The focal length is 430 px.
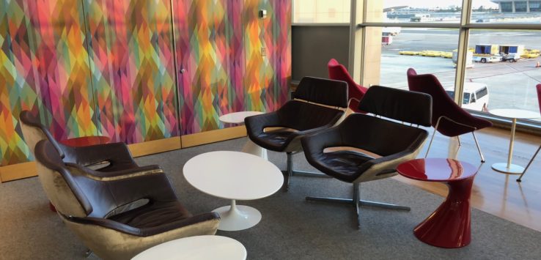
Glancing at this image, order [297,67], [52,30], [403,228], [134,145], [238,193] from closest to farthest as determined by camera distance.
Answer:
1. [238,193]
2. [403,228]
3. [52,30]
4. [134,145]
5. [297,67]

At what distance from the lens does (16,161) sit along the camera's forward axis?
13.7 ft

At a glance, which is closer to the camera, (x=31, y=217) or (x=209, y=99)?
(x=31, y=217)

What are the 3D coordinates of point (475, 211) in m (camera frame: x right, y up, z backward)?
(1.60, -0.64, -3.37)

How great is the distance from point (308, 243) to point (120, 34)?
9.70ft

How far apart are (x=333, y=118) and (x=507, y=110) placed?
181 centimetres

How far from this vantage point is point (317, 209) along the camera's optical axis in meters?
3.48

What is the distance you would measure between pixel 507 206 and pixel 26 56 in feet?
14.4

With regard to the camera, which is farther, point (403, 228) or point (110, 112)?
point (110, 112)

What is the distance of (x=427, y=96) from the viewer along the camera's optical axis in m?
3.29

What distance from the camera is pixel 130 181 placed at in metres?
2.73

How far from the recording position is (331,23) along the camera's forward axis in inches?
256

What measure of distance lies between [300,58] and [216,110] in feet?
7.72

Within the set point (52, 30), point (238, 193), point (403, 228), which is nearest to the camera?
point (238, 193)

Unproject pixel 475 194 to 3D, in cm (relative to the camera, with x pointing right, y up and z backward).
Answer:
(175, -55, -368)

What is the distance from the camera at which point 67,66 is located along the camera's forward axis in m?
4.24

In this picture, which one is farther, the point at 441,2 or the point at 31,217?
the point at 441,2

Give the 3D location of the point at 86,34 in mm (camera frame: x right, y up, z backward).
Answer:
(-1834, 955, -4277)

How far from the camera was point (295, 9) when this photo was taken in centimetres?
711

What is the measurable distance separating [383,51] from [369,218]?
3.76 m

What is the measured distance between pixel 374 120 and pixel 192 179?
5.49 ft

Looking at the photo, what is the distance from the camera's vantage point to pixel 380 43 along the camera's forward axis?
6363 millimetres

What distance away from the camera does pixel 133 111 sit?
4730mm
